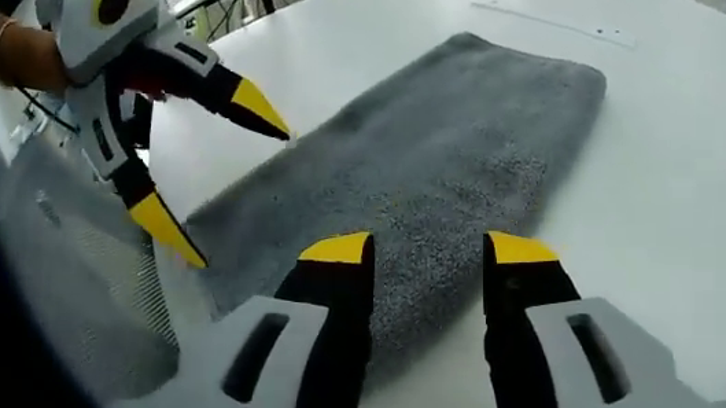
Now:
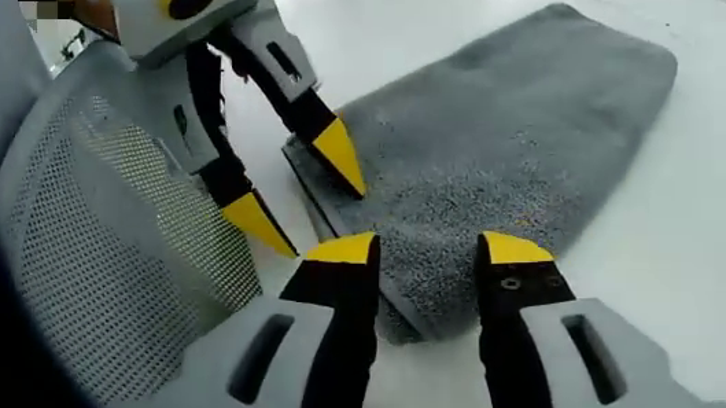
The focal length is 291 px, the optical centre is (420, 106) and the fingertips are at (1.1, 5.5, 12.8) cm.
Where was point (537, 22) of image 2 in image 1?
[438, 58]
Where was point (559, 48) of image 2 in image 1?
[464, 83]
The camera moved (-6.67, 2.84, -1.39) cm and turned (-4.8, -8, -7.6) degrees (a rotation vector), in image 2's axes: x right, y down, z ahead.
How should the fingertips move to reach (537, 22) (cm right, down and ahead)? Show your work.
Same point in image 1: (438, 58)
Lens distortion: too large to triangulate
Depth by eye ≈ 29.6 cm
Right of the camera ≈ 13.0 cm
Down from the camera ≈ -9.3 cm
Offset = (right, down, depth) - fingertips = (13.0, -9.3, 29.6) - (1.1, 5.5, 12.8) = (11.9, -14.8, 16.8) cm
Is that point where the fingertips would close? no
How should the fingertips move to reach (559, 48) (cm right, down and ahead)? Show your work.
Same point in image 1: (464, 83)
Lens distortion: too large to triangulate
Depth by eye ≈ 25.7 cm
Right of the camera ≈ 13.5 cm
Down from the camera ≈ -5.6 cm
Offset = (right, down, depth) - fingertips = (13.5, -5.6, 25.7) - (1.1, 5.5, 12.8) = (12.4, -11.1, 12.9) cm
Is that point where the fingertips would close? no
